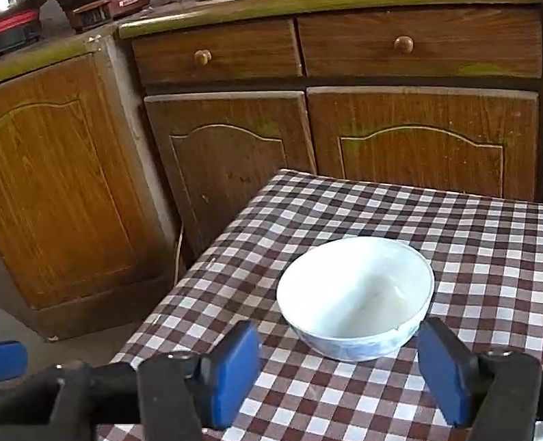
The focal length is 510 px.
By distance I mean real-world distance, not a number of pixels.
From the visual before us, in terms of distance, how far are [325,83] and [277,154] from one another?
0.166 m

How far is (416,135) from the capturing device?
0.747m

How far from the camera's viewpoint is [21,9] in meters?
1.123

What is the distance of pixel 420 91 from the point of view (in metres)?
0.706

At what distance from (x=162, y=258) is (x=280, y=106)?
51.6 cm

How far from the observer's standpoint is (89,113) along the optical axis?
0.982 meters

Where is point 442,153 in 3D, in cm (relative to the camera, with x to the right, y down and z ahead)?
(25.7, -10.2, 73.9)

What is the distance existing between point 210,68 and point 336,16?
0.872ft

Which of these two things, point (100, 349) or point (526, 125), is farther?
point (100, 349)

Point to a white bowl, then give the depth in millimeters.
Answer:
(355, 297), 462 millimeters

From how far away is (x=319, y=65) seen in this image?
770 mm

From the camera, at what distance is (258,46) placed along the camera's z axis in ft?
2.646

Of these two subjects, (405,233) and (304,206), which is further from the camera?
(304,206)

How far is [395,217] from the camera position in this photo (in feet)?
1.997

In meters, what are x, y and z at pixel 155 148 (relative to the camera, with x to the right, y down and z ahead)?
(-0.258, -0.156, 1.102)

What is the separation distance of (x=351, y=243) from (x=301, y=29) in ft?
1.402

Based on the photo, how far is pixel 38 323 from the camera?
1.194 meters

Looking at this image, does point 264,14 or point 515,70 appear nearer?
point 515,70
